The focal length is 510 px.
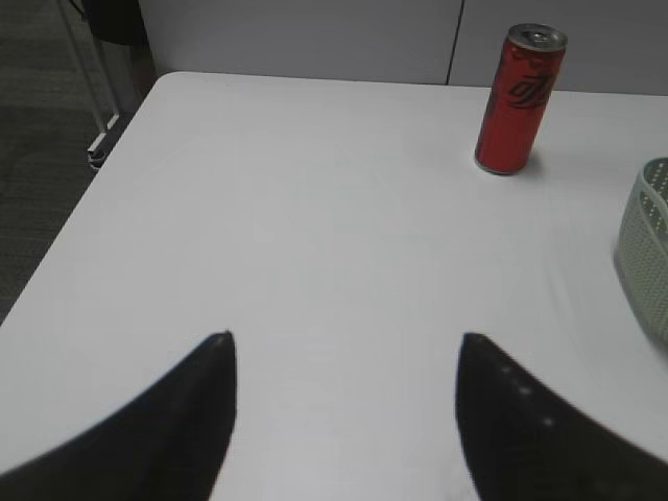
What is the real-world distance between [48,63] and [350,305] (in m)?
1.912

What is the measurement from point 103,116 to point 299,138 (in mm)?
1187

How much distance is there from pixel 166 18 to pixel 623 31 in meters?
0.544

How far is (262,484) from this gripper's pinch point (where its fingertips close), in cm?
24.3

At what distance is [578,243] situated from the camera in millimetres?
475

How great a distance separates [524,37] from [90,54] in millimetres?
1611

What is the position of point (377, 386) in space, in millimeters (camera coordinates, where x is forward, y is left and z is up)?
(371, -31, -110)

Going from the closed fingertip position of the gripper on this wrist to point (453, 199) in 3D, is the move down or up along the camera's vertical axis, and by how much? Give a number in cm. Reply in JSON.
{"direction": "up", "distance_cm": 6.5}

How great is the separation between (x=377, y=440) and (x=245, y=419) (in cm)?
9.0

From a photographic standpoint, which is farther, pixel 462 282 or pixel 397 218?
pixel 397 218

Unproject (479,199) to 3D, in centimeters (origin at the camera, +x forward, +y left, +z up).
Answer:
(51.6, -14.6, 3.4)

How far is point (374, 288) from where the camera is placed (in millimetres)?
434

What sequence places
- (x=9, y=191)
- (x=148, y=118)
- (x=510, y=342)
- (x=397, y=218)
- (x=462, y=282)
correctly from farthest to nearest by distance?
(x=9, y=191), (x=148, y=118), (x=397, y=218), (x=462, y=282), (x=510, y=342)

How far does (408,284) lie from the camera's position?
1.434 feet

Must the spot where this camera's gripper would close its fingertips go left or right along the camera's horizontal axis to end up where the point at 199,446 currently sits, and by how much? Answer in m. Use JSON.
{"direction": "left", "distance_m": 0.027}

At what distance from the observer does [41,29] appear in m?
2.054

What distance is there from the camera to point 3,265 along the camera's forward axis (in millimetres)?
1211

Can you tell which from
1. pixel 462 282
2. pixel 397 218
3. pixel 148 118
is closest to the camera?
pixel 462 282

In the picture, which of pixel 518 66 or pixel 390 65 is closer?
pixel 518 66

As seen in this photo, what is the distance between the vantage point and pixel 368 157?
1.836 ft

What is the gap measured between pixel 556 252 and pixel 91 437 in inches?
18.03

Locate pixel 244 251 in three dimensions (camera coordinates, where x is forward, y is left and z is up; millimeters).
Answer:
(460, 80, -16)

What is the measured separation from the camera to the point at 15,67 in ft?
6.063

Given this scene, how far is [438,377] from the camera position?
1.238ft

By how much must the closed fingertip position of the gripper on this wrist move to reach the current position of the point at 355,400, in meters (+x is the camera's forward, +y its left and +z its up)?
(0.243, -0.013, -0.086)

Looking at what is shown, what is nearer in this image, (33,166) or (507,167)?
(507,167)

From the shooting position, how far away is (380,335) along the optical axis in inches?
15.79
